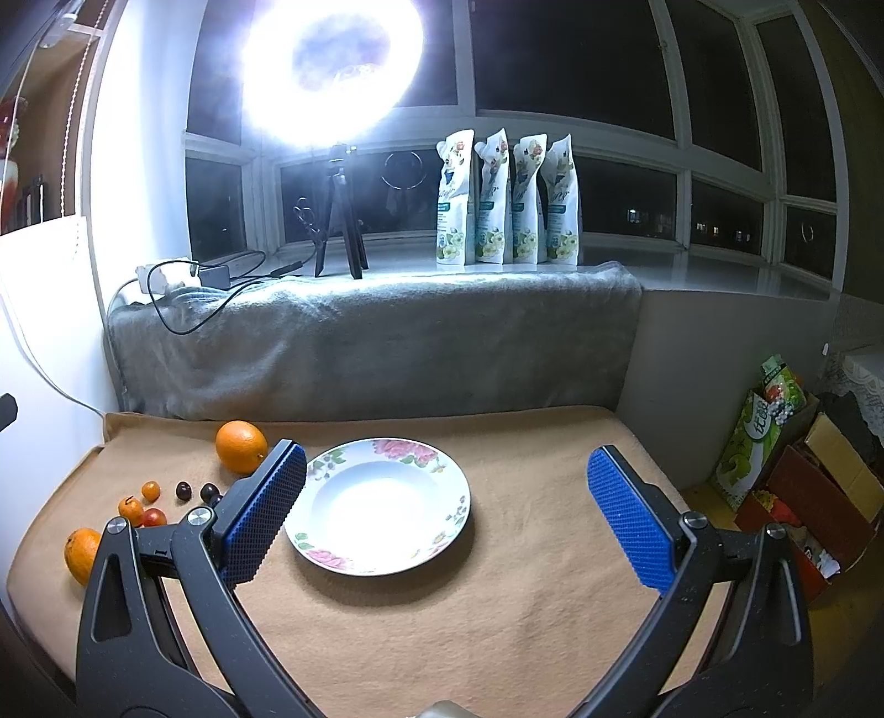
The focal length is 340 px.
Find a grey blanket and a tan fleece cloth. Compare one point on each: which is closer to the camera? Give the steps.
Grey blanket: at (394, 347), depth ≈ 40.0 cm
Tan fleece cloth: at (514, 622), depth ≈ 19.2 cm
Compare the depths: 19.2 < 40.0
Closer: tan fleece cloth
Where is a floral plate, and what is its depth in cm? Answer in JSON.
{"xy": [379, 507], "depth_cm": 31.6}
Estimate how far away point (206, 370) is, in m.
0.388
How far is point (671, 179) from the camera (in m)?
1.028
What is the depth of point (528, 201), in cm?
50.8
